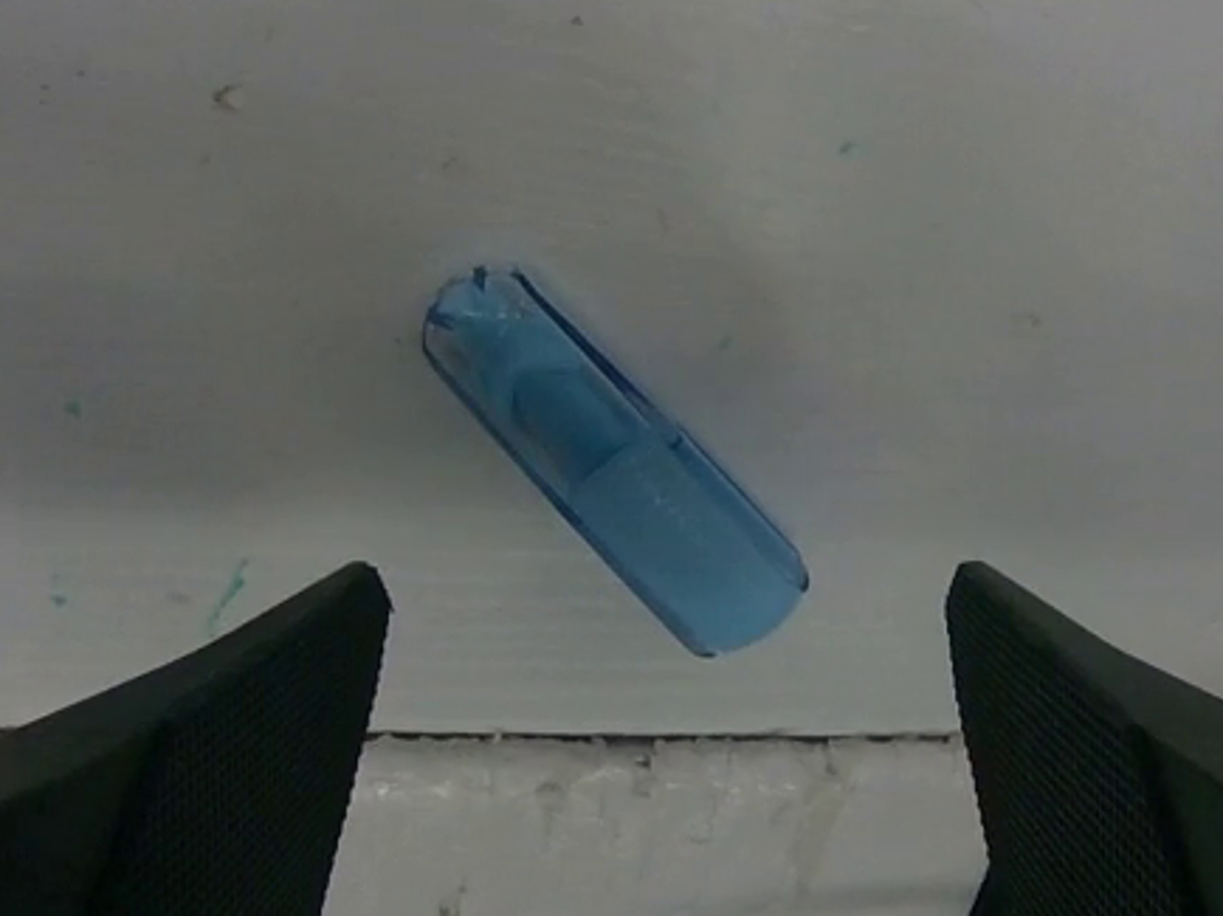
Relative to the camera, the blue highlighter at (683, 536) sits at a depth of 18.9 centimetres.
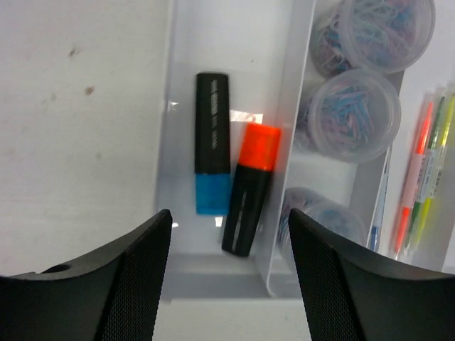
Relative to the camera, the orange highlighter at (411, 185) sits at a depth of 26.0 centimetres.
